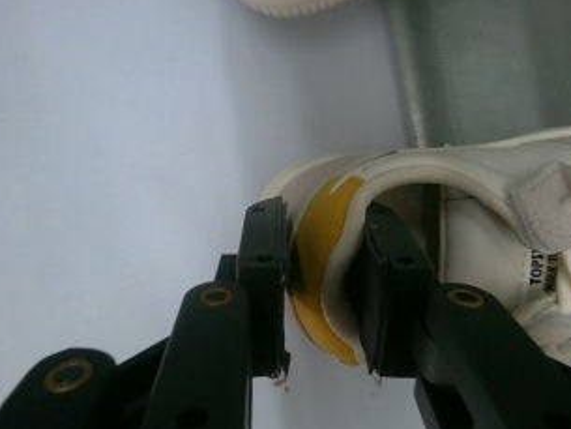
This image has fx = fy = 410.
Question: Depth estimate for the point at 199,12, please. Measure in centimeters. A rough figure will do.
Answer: It's 18 cm away.

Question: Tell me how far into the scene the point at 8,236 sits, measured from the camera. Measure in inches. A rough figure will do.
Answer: I'd say 6 in.

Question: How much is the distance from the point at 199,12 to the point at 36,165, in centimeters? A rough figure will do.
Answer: I get 10 cm.

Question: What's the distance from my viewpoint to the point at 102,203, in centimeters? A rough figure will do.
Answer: It's 17 cm away.

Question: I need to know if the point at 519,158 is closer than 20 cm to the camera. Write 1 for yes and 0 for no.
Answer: 1

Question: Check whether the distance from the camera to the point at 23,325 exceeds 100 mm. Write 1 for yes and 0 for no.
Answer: 1

